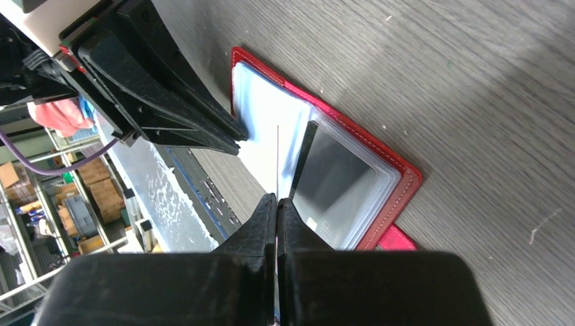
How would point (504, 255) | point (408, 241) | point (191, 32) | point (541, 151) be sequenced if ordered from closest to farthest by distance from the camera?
point (541, 151)
point (504, 255)
point (408, 241)
point (191, 32)

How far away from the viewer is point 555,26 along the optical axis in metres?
0.093

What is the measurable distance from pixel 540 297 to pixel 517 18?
0.114 metres

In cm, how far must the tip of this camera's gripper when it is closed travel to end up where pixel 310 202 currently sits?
6.1

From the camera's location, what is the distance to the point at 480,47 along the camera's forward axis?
0.109m

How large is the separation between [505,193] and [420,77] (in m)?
0.060

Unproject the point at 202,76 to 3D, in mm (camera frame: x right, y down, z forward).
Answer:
(-79, -87, 282)

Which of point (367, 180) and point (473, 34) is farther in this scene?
point (367, 180)

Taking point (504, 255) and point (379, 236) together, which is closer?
point (504, 255)

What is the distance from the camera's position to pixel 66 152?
3.913 m

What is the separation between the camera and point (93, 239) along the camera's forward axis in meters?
3.456

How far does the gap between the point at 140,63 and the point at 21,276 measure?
166.70 inches

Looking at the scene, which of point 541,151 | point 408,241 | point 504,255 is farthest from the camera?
point 408,241

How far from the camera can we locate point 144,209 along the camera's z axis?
82.5cm

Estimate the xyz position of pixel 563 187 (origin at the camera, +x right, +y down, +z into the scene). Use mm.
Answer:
(102, 7, 105)

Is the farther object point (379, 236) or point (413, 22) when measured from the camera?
point (379, 236)

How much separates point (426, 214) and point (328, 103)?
3.23 inches

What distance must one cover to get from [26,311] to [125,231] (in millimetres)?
1183

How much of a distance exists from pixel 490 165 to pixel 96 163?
4623 millimetres

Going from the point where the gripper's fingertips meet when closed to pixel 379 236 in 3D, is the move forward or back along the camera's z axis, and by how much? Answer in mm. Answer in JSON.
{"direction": "forward", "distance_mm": 26}

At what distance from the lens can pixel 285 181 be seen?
221 mm

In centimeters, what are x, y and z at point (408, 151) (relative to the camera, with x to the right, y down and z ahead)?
(6.2, -0.8, 14.7)

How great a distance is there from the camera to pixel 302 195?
210 millimetres

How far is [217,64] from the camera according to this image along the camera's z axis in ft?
0.830

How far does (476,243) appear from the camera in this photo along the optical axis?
0.137 meters

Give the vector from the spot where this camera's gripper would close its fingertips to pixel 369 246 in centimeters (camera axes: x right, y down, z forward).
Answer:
(5.7, 3.2, 3.3)

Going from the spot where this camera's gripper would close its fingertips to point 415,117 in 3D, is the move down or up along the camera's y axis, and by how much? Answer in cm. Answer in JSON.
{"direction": "up", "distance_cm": 4.1}
